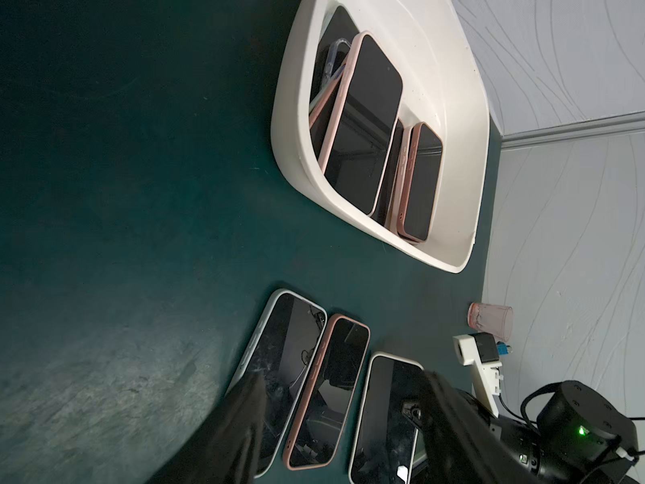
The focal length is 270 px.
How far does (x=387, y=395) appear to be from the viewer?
37.6 cm

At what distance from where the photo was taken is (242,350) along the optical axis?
0.239 meters

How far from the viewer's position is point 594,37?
427 millimetres

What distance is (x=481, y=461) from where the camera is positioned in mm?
61

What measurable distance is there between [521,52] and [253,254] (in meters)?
0.624

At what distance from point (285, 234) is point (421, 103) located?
1.005 ft

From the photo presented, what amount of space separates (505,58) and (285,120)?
57.5cm

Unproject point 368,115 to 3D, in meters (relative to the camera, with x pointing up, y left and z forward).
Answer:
(0.109, -0.043, 0.245)

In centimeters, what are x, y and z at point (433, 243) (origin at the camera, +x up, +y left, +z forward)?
(-0.2, -17.9, 42.2)

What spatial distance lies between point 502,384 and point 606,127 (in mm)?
625

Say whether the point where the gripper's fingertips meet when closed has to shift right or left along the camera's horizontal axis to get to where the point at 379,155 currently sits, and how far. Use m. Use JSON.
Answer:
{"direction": "right", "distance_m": 0.048}

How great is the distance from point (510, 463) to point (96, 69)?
249 millimetres

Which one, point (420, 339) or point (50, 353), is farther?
point (420, 339)

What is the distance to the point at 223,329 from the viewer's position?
8.96 inches

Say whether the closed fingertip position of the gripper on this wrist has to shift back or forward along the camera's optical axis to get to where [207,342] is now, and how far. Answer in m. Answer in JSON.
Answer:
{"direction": "forward", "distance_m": 0.124}

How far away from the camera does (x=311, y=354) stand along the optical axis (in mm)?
283

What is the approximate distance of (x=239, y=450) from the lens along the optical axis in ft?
0.274

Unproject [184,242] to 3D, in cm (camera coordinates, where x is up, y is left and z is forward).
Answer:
(0.0, 9.9, 20.5)

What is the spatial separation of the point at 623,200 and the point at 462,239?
19.27 inches

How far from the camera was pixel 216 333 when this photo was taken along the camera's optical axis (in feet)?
0.735

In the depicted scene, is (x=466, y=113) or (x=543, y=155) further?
(x=543, y=155)

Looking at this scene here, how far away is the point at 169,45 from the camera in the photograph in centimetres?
18.9

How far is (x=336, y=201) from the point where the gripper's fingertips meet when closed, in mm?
124

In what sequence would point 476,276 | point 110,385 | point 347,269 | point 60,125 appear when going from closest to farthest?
point 60,125 < point 110,385 < point 347,269 < point 476,276

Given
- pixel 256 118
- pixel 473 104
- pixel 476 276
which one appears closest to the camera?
pixel 256 118

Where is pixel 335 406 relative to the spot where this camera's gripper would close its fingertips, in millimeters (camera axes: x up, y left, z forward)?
(-127, -8, 216)

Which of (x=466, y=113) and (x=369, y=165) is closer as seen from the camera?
(x=369, y=165)
